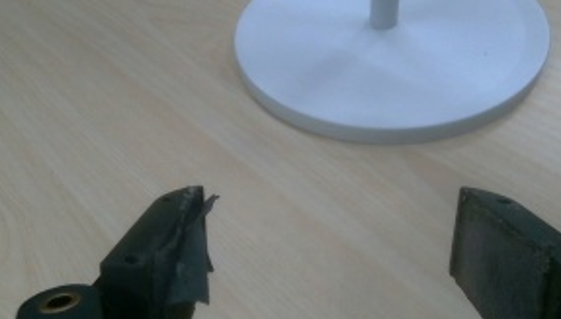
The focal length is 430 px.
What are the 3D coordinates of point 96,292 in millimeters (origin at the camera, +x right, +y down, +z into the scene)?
(-29, 21, 66)

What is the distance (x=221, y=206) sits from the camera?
22.8 centimetres

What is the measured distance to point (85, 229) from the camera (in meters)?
0.230

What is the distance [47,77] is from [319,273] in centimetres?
25.7

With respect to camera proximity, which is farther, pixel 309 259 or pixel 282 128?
pixel 282 128

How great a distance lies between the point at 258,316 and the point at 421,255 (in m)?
0.080

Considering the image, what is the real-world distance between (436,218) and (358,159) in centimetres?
5.4

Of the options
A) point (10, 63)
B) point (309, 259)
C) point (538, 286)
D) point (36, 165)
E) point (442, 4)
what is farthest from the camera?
point (10, 63)

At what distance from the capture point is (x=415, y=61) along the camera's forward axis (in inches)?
10.68

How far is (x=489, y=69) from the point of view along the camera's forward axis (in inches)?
10.19

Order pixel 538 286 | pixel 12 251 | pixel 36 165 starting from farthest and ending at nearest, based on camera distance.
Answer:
pixel 36 165, pixel 12 251, pixel 538 286

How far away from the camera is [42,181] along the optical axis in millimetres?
257

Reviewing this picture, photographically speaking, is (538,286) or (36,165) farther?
(36,165)

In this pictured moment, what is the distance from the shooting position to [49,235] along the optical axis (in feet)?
0.755

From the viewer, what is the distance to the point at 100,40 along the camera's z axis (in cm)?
34.8

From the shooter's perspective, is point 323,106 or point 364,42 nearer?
point 323,106

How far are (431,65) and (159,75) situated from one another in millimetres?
185

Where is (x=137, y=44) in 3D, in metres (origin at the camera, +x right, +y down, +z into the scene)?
(-0.110, -0.089, 0.338)

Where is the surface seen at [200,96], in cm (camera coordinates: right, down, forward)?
(-5.3, -4.1, 28.8)

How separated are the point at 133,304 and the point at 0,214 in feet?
0.732

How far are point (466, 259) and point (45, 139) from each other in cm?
26.9

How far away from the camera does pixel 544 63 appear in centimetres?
25.9

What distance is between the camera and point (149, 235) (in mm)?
77
